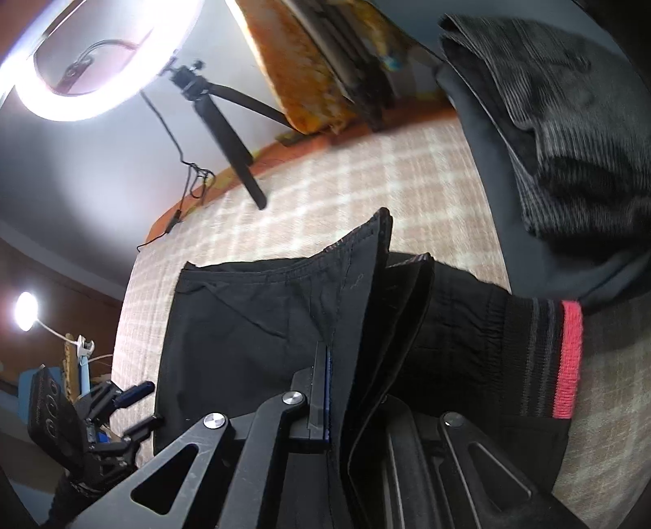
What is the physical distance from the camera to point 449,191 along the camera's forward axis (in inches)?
7.02

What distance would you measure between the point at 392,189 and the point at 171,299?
33.1 cm

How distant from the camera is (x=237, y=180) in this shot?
1.153ft

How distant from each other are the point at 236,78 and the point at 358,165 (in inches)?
7.61

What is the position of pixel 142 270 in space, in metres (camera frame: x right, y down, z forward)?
(-0.439, -0.021, 0.472)

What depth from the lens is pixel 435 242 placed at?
0.562 feet

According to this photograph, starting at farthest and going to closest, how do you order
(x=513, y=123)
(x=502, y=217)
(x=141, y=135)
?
1. (x=141, y=135)
2. (x=502, y=217)
3. (x=513, y=123)

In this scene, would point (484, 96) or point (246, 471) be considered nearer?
point (246, 471)

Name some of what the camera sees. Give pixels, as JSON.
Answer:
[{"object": "ring light", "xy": [81, 81]}, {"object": "pink-striped band", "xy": [568, 358]}]

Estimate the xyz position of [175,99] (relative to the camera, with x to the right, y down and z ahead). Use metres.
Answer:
(-0.232, -0.274, 0.252)

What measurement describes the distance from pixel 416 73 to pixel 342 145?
135mm

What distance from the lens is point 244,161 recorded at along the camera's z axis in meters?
0.253

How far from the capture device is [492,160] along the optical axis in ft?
0.392

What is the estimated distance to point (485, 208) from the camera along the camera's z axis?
0.520ft

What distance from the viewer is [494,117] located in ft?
0.339

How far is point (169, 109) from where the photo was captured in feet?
0.878

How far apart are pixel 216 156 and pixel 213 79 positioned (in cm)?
18.3
